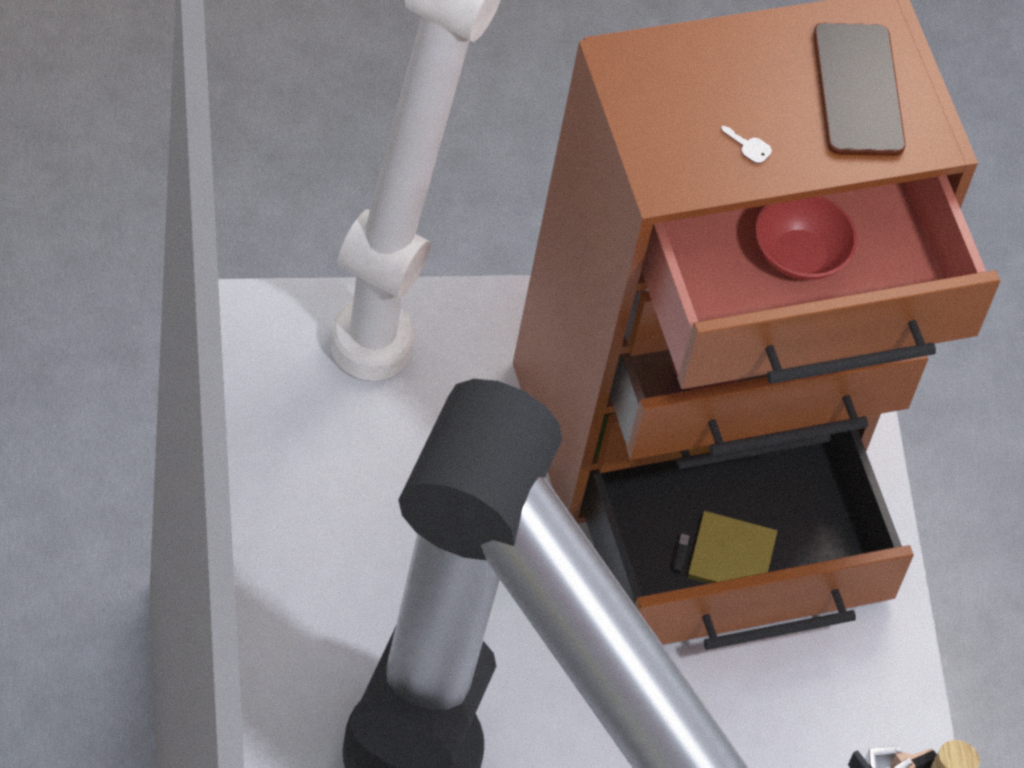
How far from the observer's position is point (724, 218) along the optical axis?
3063 millimetres

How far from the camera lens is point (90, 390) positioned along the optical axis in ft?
13.739

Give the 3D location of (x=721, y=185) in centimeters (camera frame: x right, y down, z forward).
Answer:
(18.4, -17.4, 295.5)

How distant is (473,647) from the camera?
297.3 cm

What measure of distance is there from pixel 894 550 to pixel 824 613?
0.116m

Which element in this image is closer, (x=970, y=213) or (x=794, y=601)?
(x=794, y=601)

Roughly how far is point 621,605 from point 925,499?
1.553m

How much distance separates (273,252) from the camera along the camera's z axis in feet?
14.206

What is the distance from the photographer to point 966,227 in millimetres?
2998

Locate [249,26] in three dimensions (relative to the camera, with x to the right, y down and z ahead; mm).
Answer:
(-353, -481, 4523)

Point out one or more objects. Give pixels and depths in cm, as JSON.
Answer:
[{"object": "key", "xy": [750, 147], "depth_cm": 297.7}, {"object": "phone", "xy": [859, 89], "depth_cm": 301.9}]

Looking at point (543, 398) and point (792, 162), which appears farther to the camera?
point (543, 398)

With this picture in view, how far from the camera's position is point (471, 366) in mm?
3465

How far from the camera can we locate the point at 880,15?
3079mm

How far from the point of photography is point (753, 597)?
326.5cm

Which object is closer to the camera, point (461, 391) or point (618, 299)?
point (461, 391)

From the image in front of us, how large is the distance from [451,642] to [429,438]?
0.263m

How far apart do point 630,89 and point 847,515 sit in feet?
2.004
